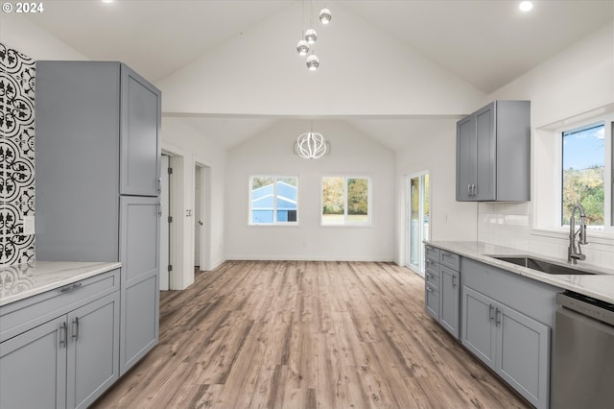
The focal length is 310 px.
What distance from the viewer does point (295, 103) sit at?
12.1 feet

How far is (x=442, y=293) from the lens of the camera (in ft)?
10.6

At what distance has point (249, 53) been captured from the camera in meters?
3.68

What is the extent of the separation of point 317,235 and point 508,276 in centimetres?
537

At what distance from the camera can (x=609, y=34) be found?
2.27 meters

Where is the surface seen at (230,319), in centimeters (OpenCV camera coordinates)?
(-90, 135, 364)

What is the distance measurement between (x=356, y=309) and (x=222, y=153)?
15.3 feet

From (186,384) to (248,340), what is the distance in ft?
2.72

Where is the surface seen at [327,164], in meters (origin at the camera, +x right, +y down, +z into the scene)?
(0.50, -0.96, 7.40)

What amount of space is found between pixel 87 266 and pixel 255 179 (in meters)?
5.58

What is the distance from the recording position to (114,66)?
2195 mm

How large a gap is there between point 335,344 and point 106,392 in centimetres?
189

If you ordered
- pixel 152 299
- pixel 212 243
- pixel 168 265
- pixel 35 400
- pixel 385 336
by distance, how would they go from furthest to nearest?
1. pixel 212 243
2. pixel 168 265
3. pixel 385 336
4. pixel 152 299
5. pixel 35 400

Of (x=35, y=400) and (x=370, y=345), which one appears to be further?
(x=370, y=345)

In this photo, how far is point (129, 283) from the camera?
7.65ft

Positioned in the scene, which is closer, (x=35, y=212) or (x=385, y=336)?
(x=35, y=212)

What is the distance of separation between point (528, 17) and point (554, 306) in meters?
2.33

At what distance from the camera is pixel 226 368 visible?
100 inches

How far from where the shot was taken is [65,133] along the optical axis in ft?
7.23

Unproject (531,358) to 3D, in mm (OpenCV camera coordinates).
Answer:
(1429, 982, 1966)

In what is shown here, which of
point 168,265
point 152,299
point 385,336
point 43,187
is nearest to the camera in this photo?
point 43,187

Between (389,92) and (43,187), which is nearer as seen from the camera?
(43,187)

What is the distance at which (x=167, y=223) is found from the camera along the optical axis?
15.8 feet
